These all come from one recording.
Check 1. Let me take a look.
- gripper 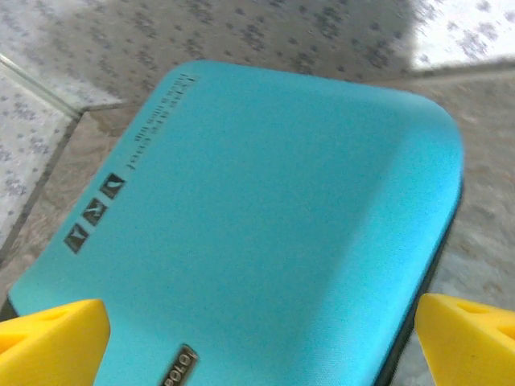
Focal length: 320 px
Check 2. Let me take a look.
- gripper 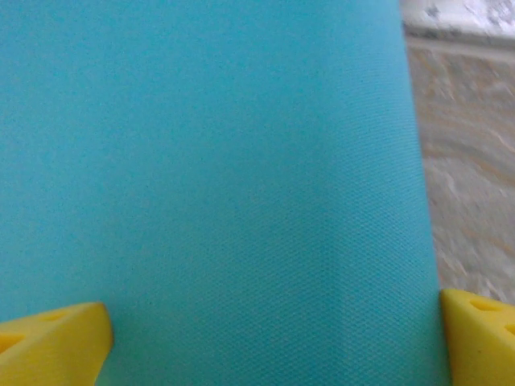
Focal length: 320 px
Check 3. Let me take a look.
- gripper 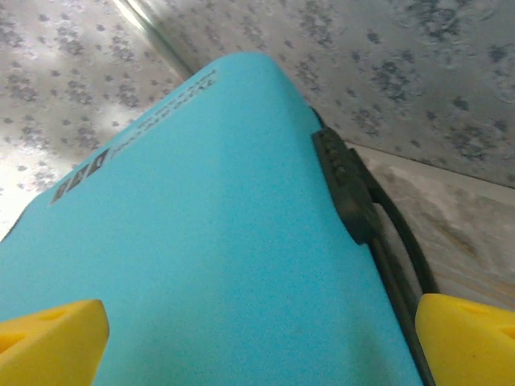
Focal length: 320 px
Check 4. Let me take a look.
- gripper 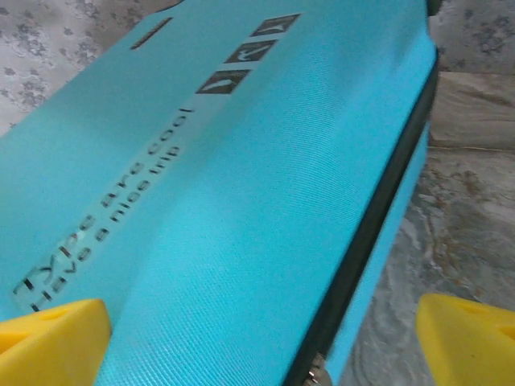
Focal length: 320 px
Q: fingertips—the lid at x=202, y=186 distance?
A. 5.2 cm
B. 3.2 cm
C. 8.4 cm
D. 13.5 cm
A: A
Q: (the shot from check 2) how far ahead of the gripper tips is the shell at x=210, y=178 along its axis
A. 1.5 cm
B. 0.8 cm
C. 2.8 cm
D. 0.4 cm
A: C
